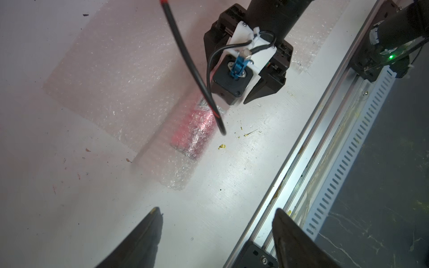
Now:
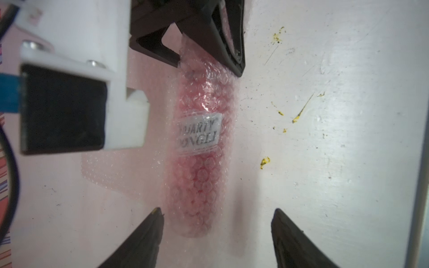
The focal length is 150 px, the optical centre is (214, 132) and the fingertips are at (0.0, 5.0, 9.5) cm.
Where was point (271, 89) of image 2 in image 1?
[243, 114]
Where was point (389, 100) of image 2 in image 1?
[277, 149]
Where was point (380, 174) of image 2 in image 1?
[262, 176]
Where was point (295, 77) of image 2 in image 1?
[255, 117]
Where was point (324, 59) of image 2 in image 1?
[268, 119]
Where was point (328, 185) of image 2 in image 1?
[242, 172]
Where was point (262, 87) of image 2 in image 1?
[240, 111]
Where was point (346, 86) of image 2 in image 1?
[269, 134]
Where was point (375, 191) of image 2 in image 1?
[257, 182]
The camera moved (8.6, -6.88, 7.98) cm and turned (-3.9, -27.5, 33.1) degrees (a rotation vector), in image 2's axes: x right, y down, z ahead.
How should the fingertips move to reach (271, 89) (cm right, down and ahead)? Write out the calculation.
Match in image 1: (243, 114)
Lens distortion: small
Without the rotation = (243, 114) rotated by (3.9, 27.5, -33.1) degrees = (306, 59)
Shift in x = 306 − 271 = 35 px
Pixels from centre = 306 − 214 = 92 px
Depth = (focal length × move right − pixels from centre × move ahead) ÷ shift = (150 × 8.6 − 92 × 7.98) ÷ 35 = (1290 − 734.16) ÷ 35 = 555.84 ÷ 35 = 15.9 cm
Right of the camera ≈ 6.0 cm
Down from the camera ≈ -4.2 cm
From the fingertips = (right, down, depth) − fingertips = (6.0, -4.2, 15.9) − (0.0, 5.0, 9.5) = (6.0, -9.2, 6.4) cm
Is that point where the fingertips would close? no
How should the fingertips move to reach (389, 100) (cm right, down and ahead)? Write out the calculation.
Match in image 1: (277, 149)
Lens distortion: small, but non-square pixels can throw off triangulation
Estimated depth ≈ 12.3 cm
Right of the camera ≈ 14.3 cm
Down from the camera ≈ -2.4 cm
From the fingertips = (right, down, depth) − fingertips = (14.3, -2.4, 12.3) − (0.0, 5.0, 9.5) = (14.3, -7.4, 2.8) cm
Is that point where the fingertips would close? no
